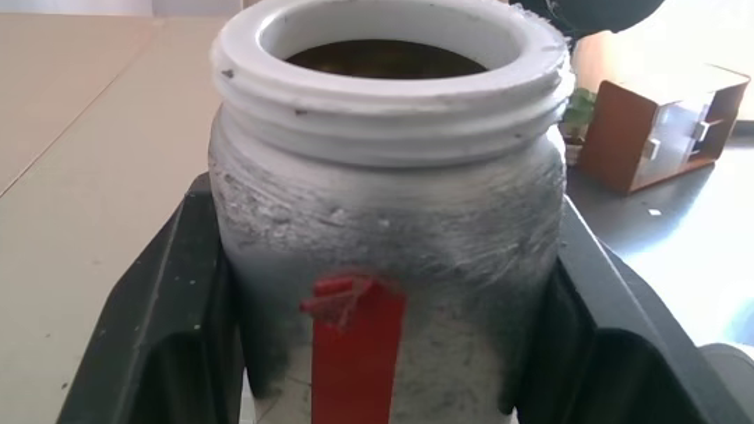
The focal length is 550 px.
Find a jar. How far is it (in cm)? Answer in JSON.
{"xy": [388, 151], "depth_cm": 5.2}
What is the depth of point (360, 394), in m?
0.07
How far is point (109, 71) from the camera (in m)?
0.53
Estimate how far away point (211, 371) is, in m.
0.06
